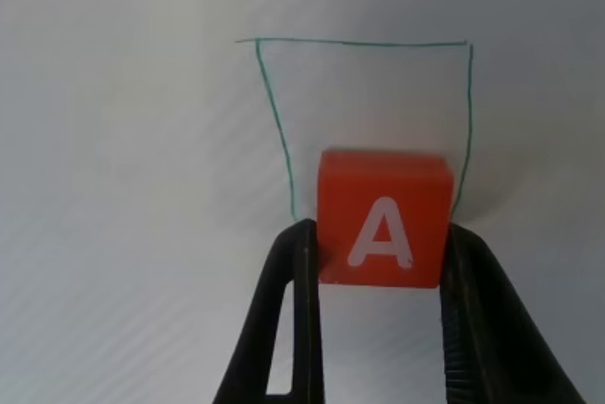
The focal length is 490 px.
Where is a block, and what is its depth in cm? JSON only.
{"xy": [384, 189], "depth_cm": 10.6}
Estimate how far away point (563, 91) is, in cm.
11.2
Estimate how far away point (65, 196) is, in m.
0.132
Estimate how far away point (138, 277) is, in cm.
14.3
